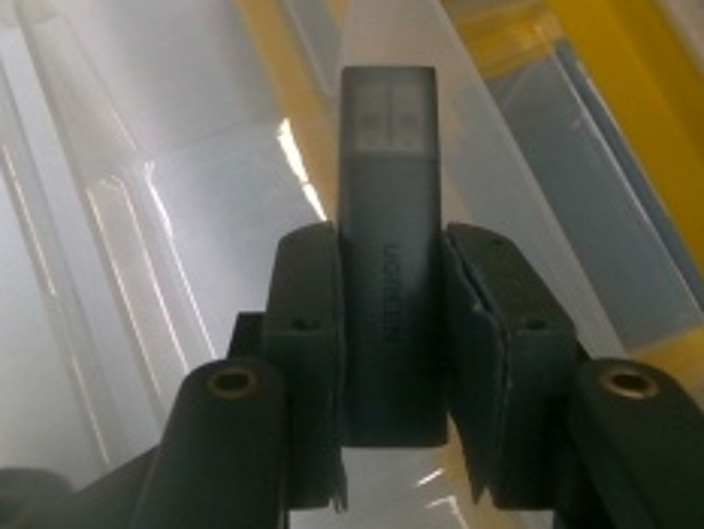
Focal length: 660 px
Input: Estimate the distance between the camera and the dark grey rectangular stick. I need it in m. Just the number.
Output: 0.101
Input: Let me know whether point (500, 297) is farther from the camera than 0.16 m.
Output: Nope
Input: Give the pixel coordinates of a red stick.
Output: Not in frame
